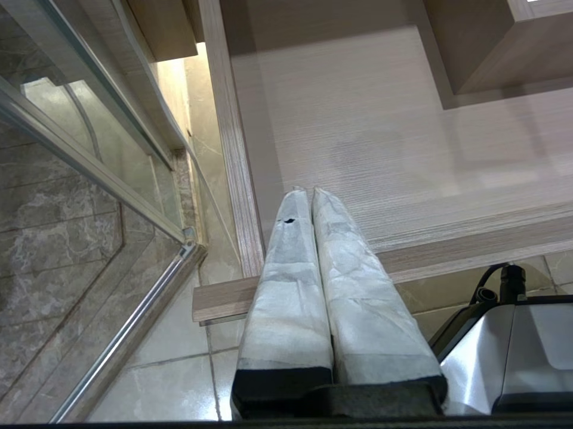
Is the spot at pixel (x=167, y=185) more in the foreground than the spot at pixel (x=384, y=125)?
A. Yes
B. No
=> B
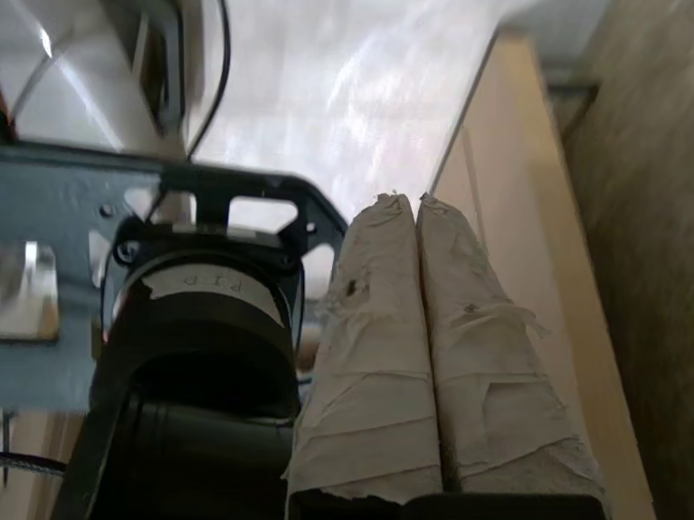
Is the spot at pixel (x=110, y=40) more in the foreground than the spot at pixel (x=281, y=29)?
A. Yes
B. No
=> A
